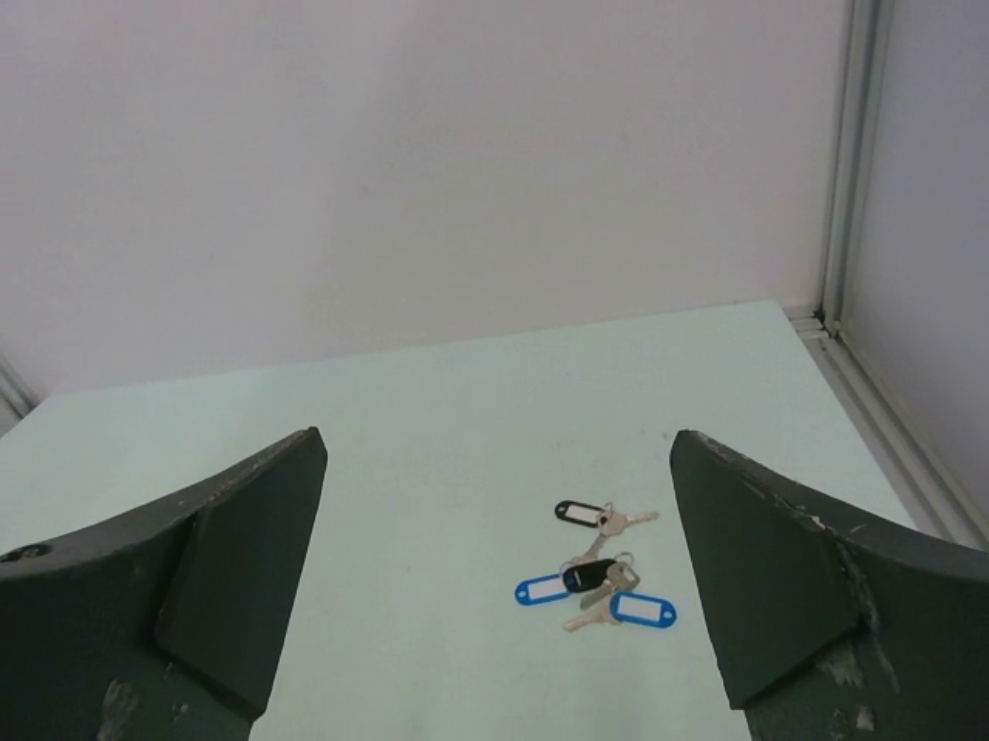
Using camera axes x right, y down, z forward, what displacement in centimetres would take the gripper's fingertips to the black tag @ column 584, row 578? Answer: (6.8, 14.6, 33.2)
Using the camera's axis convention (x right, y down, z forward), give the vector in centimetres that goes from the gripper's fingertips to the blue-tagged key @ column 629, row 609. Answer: (9.8, 16.0, 30.4)
